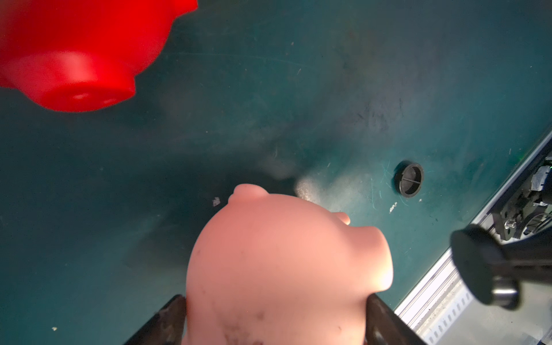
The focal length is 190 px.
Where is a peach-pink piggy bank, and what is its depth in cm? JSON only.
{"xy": [286, 271], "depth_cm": 8.1}
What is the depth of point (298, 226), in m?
0.09
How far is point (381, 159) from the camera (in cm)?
19.1
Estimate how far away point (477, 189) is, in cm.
25.8
